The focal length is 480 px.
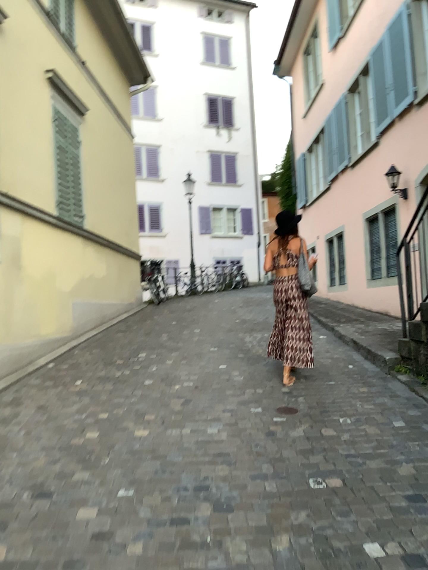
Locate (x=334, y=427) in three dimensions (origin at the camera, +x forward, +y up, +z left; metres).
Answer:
(3.45, -1.08, -0.88)

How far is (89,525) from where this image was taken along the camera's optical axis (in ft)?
7.62

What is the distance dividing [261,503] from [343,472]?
0.60 m

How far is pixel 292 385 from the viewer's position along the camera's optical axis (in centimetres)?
443

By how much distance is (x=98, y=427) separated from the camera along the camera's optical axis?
3531 mm

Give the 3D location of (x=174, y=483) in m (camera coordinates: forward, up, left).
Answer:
(2.71, -1.16, 0.22)

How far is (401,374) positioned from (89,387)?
2984 millimetres

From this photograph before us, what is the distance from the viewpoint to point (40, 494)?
2.61 metres

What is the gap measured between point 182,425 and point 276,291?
1.77m

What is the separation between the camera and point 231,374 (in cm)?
487

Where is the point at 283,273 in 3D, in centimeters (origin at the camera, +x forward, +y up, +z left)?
(473, 5, -69)

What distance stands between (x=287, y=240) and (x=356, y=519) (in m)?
2.80

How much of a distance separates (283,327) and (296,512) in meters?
2.44

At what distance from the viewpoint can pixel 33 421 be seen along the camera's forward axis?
3711 mm

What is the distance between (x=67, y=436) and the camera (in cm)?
339

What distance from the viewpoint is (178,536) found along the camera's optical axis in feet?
7.32

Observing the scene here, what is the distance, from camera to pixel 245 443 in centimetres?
323
